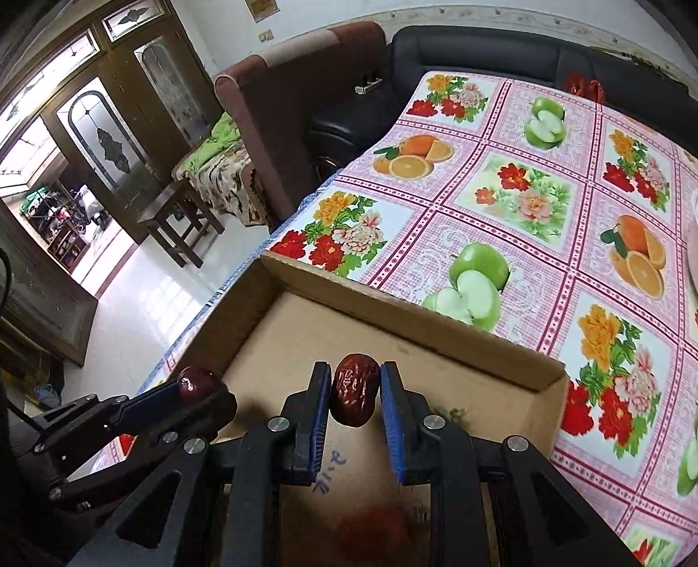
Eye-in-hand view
Between the wrinkled date at [355, 389] and the surface at [362, 427], which is at greater depth? Tell me briefly.
The surface at [362, 427] is deeper.
how far away is the surface at [225, 195] from the camera in this shot
Tell me briefly.
That's 159.1 centimeters.
From the camera's point of view, how much farther is the surface at [523, 117] than the surface at [453, 243]? Tell me briefly.
Something like 3.3 centimeters.
Is it the case that the surface at [200, 127] is closer to the camera than the surface at [525, 293]?
no
Work out how far the surface at [219, 232] is from the camera's viewpoint. Tell me briefly.
It's about 176.0 centimeters away.
